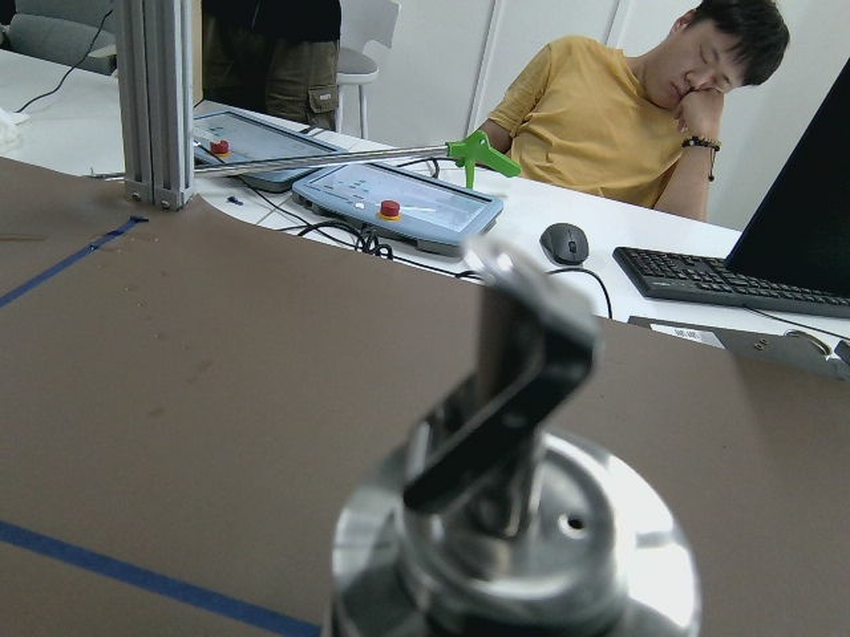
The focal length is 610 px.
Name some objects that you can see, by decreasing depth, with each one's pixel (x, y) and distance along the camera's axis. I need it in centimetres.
- green plastic clamp: [474, 149]; 107.6 cm
- black computer mouse: [565, 243]; 96.9 cm
- black keyboard: [655, 274]; 94.3 cm
- black computer monitor: [798, 235]; 65.8 cm
- aluminum extrusion post: [153, 36]; 55.3 cm

